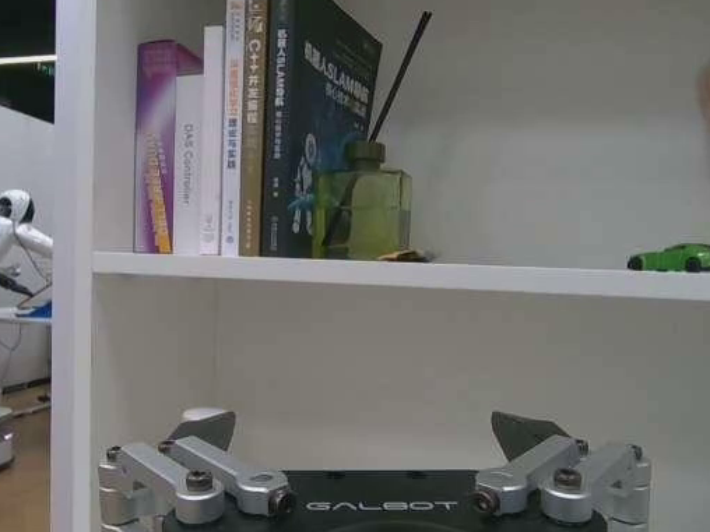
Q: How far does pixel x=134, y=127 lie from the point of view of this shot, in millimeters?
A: Approximately 534 millimeters
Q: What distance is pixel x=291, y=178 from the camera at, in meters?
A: Approximately 0.498 meters
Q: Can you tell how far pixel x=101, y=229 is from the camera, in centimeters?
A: Approximately 48.9 centimeters
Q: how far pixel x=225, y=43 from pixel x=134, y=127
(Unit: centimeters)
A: Approximately 12.1 centimeters
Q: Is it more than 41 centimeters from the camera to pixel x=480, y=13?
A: Yes
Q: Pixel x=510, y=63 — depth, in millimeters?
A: Approximately 630 millimeters
